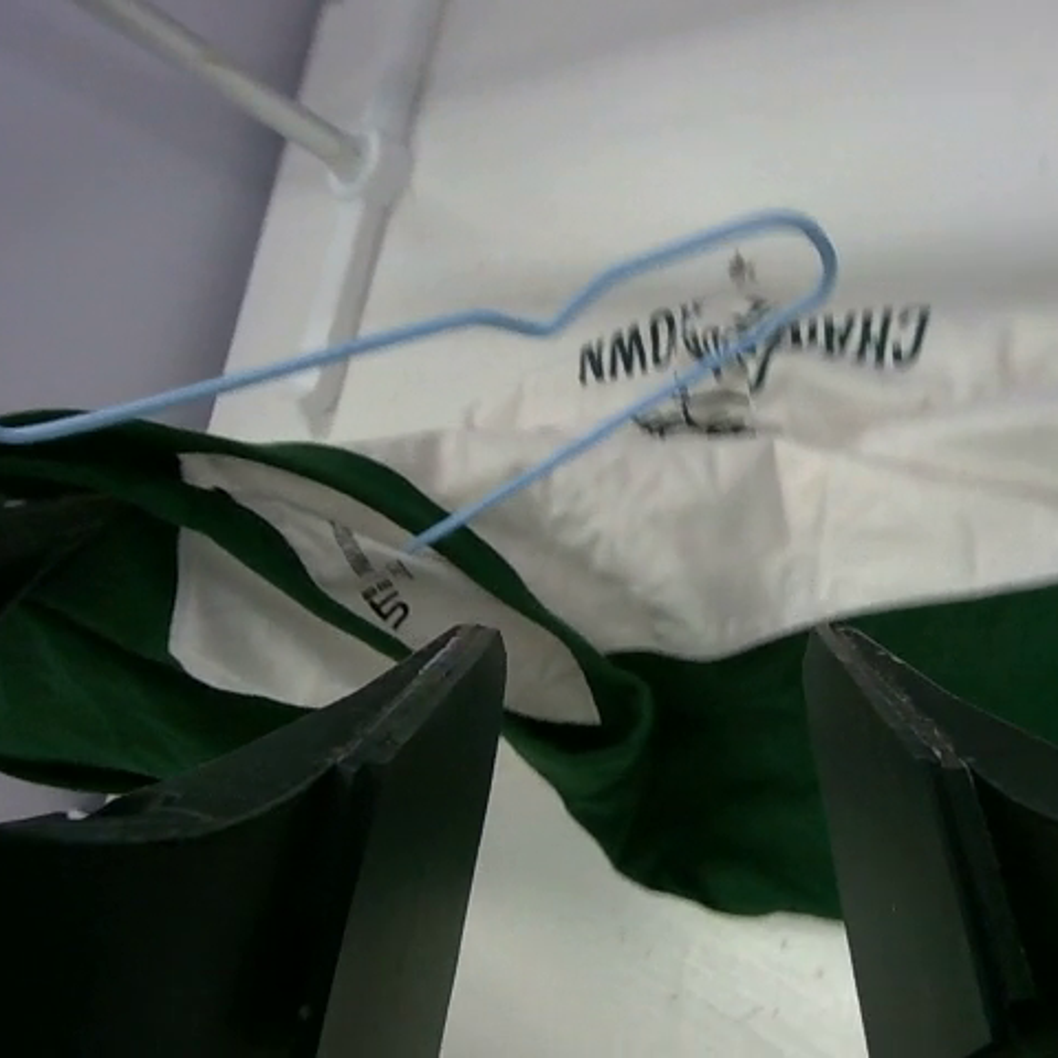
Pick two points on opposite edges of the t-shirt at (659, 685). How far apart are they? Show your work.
Actual size ~ 27.5 cm
Edge pixels: (659, 311), (659, 889)
Size in pixels = 889 - 311 = 578 px
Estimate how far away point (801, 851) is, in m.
0.331
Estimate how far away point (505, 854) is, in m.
0.437
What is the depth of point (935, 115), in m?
0.384
